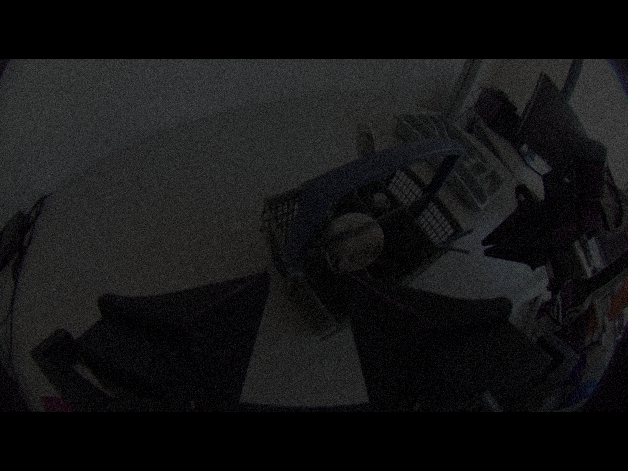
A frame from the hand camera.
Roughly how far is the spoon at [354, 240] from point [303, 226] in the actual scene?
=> 3.9 centimetres
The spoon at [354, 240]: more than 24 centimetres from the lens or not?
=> Nope
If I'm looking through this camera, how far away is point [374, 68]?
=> 68.1 centimetres
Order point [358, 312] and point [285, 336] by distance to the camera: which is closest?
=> Point [358, 312]
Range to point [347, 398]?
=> 21.4 centimetres
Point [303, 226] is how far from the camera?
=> 15.1 centimetres
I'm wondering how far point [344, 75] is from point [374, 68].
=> 14.7 centimetres
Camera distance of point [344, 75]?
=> 65.7 centimetres
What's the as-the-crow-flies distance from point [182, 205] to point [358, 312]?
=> 36.8 centimetres
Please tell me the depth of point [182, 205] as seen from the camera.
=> 35.6 centimetres
